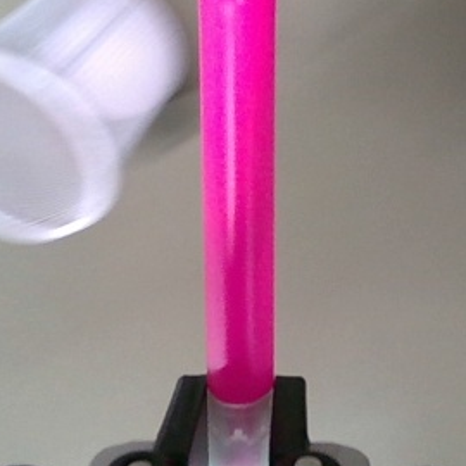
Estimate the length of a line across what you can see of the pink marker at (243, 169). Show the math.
Real size ≈ 1.5 cm
Edge pixels: (202, 169), (273, 169)
Apparent size = 273 − 202 = 71 px
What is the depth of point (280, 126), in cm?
34.7
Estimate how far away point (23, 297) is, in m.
0.478
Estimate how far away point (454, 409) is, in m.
0.451
